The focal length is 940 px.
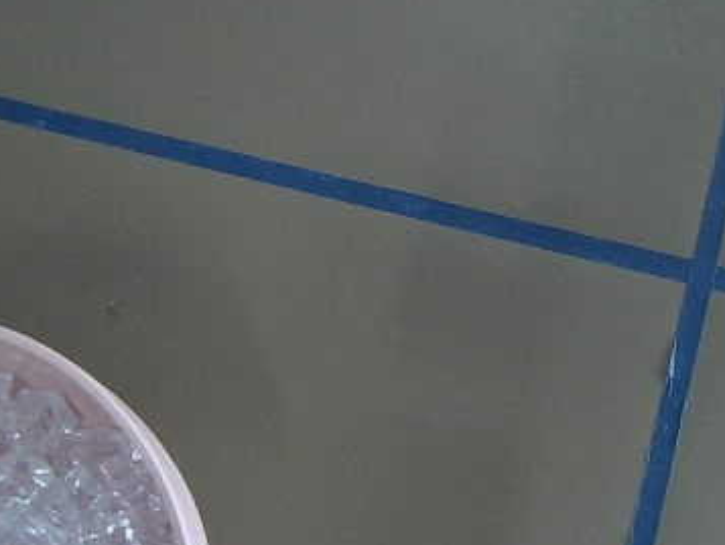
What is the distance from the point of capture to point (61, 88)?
0.431 metres

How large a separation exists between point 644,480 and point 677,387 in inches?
1.55

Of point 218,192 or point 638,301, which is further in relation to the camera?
point 218,192

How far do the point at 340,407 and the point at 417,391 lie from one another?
3.2 centimetres

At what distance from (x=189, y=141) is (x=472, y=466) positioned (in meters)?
0.183

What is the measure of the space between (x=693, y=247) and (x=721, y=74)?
0.250 feet

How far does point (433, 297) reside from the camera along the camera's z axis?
1.269 ft

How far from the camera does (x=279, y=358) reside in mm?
393

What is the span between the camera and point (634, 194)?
38.1 cm

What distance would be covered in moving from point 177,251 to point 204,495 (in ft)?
0.334

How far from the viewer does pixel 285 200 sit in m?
0.405

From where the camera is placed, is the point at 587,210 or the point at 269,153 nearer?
the point at 587,210

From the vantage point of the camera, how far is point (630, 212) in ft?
1.245

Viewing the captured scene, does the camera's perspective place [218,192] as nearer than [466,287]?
No

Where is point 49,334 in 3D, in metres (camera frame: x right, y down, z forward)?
(-0.130, 0.026, 0.411)

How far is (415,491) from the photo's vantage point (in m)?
0.374

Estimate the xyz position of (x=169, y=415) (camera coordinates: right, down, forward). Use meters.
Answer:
(-0.078, 0.059, 0.396)

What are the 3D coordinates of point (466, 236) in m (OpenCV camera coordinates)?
(0.043, -0.015, 0.389)

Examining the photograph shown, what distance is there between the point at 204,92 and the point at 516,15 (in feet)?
0.459

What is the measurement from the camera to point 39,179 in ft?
1.393

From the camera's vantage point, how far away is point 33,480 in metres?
0.355
